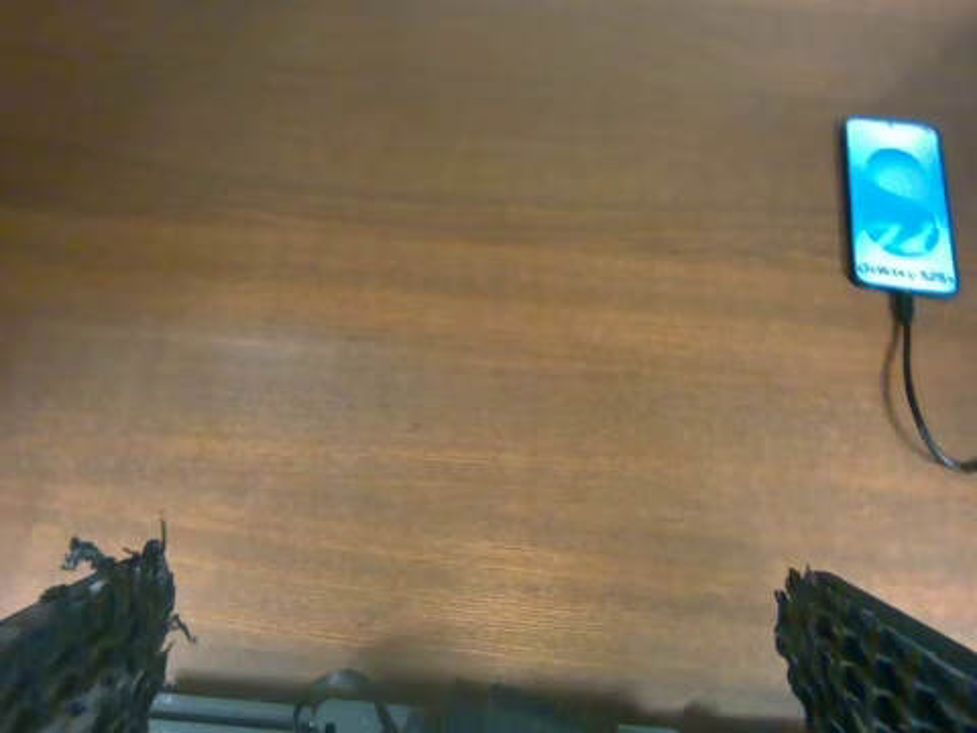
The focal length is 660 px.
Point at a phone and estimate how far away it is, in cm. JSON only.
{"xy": [898, 200], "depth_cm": 51.0}
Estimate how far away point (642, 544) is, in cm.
41.6
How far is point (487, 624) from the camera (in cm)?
39.7
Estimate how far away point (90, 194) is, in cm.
50.9
